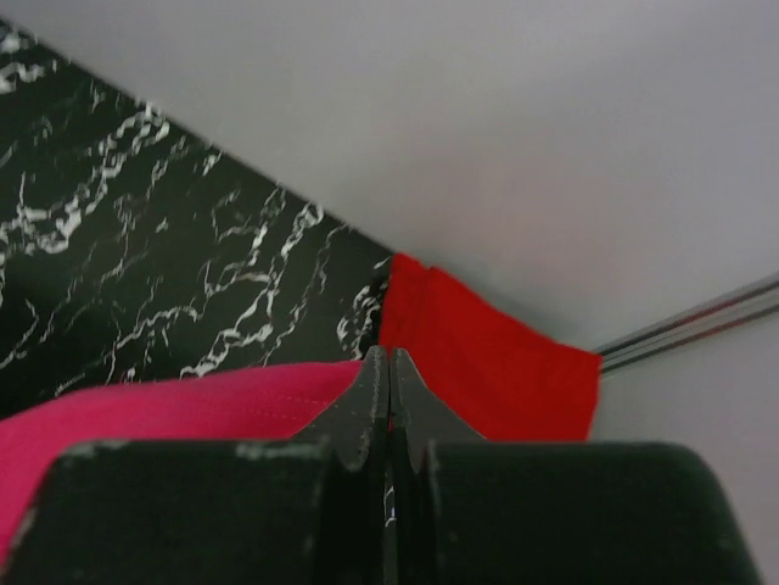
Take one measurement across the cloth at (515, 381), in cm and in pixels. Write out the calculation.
Real span ≈ 25.2 cm
Endpoints: (382, 309), (591, 423)
Span in pixels = √((591 − 382)² + (423 − 309)²) = 238 px
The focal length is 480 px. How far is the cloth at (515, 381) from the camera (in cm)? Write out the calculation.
Depth = focal length × real span / span in pixels = 480 × 25.2 / 238 = 50.8 cm
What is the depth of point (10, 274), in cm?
43.4
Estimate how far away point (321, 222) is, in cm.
59.9
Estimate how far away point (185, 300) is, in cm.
49.0
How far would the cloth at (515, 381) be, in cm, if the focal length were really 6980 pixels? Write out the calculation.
Depth = focal length × real span / span in pixels = 6980 × 25.2 / 238 = 739.1 cm
